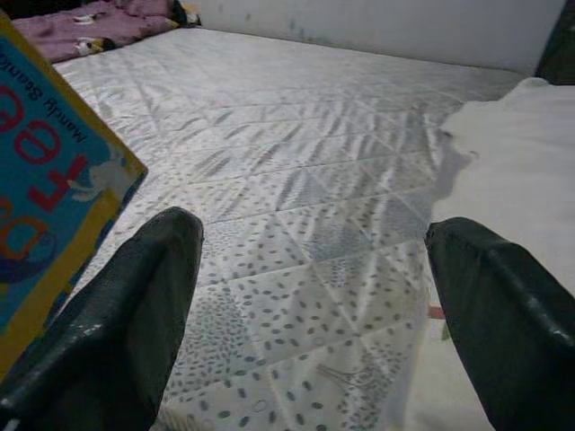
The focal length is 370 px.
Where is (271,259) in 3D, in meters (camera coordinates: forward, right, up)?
(0.418, -0.017, -0.056)

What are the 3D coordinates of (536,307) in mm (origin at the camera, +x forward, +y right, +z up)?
(62, 43, -17)

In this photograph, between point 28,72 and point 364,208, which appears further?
point 364,208

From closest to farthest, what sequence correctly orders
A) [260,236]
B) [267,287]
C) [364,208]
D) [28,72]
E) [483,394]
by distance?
[483,394] → [28,72] → [267,287] → [260,236] → [364,208]

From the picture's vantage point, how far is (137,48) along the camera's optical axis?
118.8 cm

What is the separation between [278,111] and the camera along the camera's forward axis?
794 mm

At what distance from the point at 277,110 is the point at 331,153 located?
0.689 feet

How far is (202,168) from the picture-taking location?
576 mm

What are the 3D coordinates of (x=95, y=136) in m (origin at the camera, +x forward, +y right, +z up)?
(0.253, -0.132, 0.051)

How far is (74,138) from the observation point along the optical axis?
0.783 feet

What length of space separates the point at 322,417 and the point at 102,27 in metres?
1.411

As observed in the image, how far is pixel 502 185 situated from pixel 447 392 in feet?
0.664

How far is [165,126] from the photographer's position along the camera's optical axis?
70.0cm

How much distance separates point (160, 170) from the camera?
0.563 metres

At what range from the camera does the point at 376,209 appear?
52.1 centimetres

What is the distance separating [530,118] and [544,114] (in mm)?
13

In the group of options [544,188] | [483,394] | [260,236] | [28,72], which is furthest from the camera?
[260,236]

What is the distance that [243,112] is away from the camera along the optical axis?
78.1 cm

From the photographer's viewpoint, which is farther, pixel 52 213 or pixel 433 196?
pixel 433 196

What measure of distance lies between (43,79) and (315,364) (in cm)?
28.8

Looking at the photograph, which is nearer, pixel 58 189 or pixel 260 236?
pixel 58 189

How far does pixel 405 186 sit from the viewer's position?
57.8cm

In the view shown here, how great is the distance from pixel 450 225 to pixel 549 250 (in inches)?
8.50
